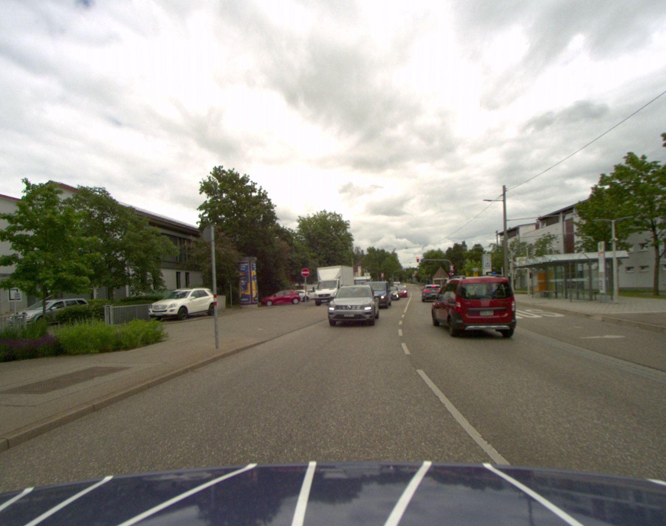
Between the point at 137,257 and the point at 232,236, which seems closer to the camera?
the point at 137,257

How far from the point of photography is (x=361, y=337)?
10.7 m

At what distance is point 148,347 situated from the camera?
9.66 metres

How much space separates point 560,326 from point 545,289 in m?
15.3

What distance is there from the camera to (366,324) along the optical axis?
14.2 metres

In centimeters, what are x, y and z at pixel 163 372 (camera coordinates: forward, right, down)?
(629, -332, 213)

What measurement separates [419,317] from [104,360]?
514 inches

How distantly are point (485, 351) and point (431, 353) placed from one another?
143 centimetres

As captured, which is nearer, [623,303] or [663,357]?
[663,357]

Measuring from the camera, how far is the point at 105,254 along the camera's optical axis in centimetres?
2020

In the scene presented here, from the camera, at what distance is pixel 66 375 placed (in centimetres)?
637

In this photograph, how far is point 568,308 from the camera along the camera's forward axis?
53.3ft

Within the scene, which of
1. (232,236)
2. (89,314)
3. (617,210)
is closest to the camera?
(89,314)

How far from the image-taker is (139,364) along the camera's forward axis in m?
7.27

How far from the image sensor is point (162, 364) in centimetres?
700

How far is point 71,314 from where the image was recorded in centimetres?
1648

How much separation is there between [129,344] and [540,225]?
63.3 m

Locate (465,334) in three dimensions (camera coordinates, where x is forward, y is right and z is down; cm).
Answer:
(903, 345, 191)

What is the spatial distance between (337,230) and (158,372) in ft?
213

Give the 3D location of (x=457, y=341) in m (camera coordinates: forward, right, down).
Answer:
(9.60, 3.46, 2.22)

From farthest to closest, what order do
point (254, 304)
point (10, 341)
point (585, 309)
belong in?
point (254, 304) > point (585, 309) > point (10, 341)

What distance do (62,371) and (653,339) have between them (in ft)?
46.3
